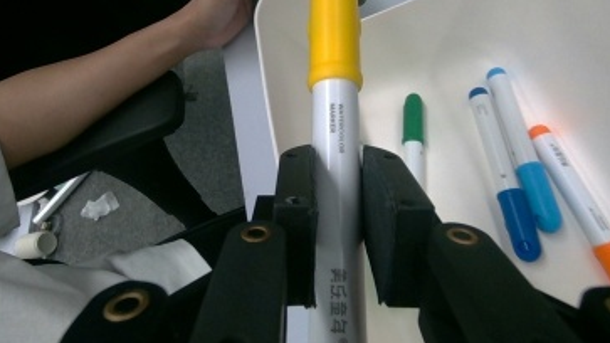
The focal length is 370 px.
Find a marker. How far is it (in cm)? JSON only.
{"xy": [520, 222], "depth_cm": 23.5}
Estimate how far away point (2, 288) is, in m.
0.293
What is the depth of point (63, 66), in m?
0.372
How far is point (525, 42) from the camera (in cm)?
26.8
